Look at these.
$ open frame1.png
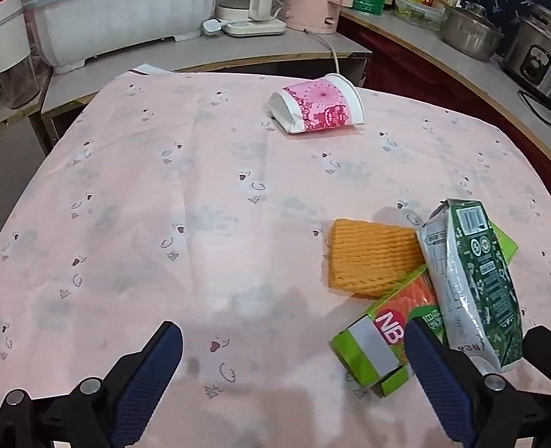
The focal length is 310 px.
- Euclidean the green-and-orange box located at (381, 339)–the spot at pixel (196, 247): 142 mm
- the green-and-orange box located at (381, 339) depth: 161 mm
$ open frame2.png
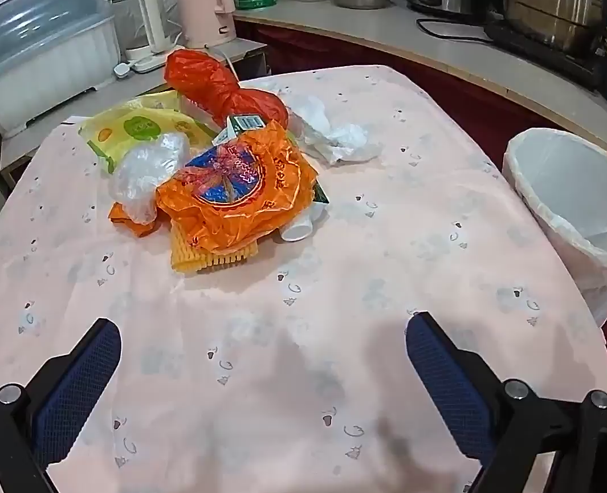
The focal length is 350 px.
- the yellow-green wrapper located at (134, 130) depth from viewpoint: 367 mm
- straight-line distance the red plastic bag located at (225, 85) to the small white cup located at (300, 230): 199 mm
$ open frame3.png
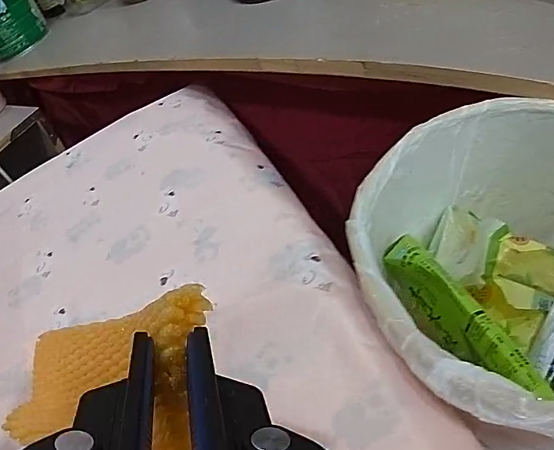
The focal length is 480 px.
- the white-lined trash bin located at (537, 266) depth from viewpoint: 321 mm
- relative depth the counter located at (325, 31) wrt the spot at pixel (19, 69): -291 mm
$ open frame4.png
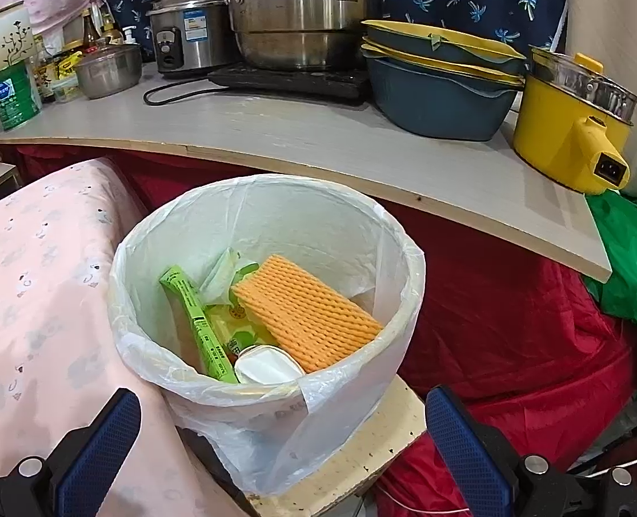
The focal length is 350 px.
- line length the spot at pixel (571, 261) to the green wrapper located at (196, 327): 342 mm
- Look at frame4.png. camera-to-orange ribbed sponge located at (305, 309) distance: 290 mm
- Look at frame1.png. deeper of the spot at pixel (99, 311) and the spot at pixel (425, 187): the spot at pixel (425, 187)
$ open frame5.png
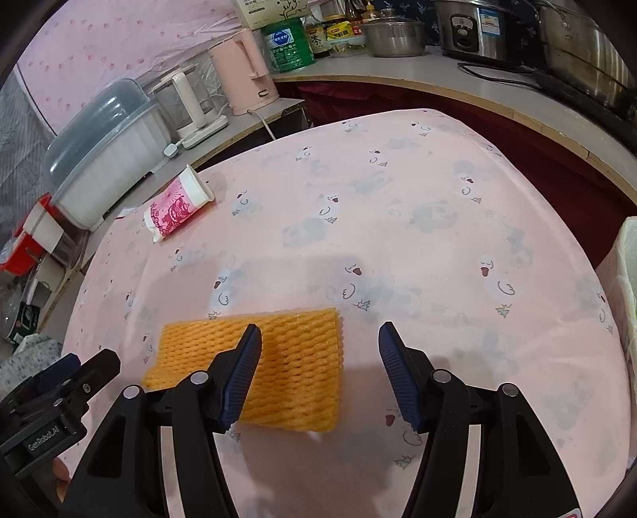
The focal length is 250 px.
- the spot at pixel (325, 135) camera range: 281 mm
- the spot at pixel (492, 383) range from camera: 95 mm
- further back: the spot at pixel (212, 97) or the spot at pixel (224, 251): the spot at pixel (212, 97)
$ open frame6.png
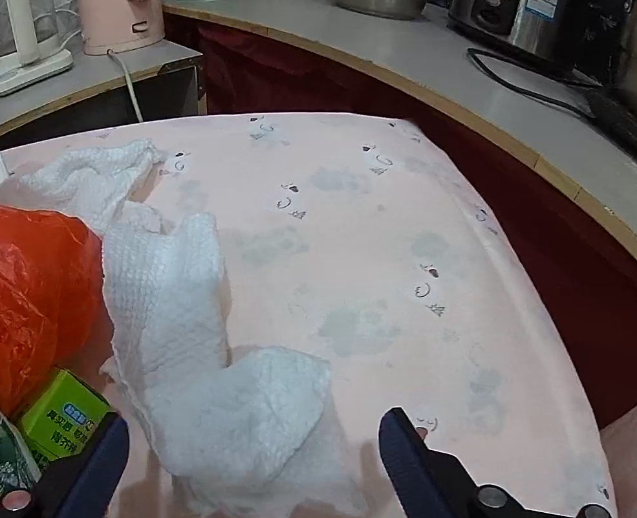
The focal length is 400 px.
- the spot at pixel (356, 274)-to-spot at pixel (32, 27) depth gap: 191 mm
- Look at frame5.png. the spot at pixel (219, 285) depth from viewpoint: 186 mm
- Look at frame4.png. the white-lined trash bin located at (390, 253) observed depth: 300 mm
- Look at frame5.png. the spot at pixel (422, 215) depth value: 169 mm
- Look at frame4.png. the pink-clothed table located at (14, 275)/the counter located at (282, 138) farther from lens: the counter
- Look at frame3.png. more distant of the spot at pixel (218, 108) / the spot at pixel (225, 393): the spot at pixel (218, 108)
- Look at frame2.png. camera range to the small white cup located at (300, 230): 293 mm
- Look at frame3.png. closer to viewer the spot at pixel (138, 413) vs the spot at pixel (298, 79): the spot at pixel (138, 413)
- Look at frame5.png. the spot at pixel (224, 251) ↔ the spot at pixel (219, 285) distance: 35 mm
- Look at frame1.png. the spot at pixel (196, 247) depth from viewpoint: 218 mm
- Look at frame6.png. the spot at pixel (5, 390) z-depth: 95 mm
